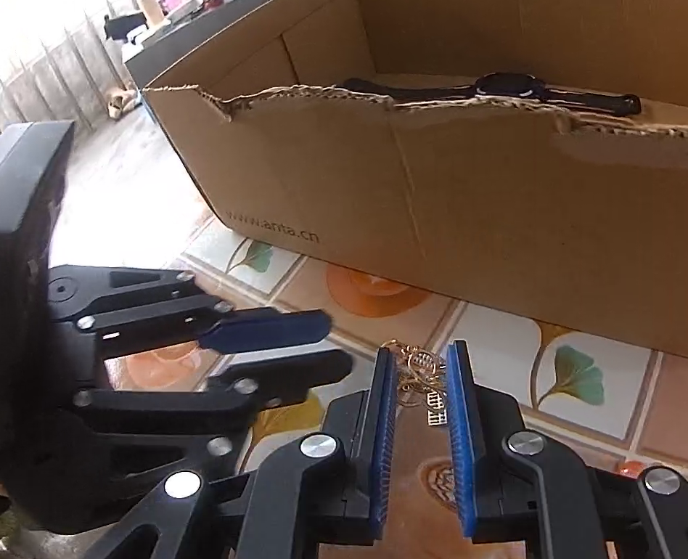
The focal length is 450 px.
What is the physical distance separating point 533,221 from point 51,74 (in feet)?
8.52

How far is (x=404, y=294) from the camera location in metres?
0.22

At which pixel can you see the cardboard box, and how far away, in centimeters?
[496, 200], 14.2 centimeters

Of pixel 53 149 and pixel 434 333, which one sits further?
pixel 434 333

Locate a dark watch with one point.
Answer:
[498, 87]

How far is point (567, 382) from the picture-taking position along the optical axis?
0.17 meters

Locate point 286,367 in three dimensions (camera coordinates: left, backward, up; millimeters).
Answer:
(23, -170, -34)

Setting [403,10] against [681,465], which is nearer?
[681,465]

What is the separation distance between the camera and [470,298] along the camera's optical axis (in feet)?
0.66

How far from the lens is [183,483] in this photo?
0.241 ft

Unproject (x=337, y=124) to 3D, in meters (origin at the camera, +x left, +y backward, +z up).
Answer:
(0.003, -0.153, 0.055)

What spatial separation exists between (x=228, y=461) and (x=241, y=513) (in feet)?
0.21

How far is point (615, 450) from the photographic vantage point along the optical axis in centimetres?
14.0

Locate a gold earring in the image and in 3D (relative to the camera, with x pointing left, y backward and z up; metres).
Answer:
(422,378), at (-0.033, -0.189, -0.043)

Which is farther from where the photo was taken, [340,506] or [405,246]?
[405,246]

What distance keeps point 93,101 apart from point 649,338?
2.68 meters

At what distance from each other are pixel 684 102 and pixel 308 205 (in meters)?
0.28

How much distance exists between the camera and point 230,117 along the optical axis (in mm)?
181

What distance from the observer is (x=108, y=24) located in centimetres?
157.6

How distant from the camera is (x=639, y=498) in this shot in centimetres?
5.7
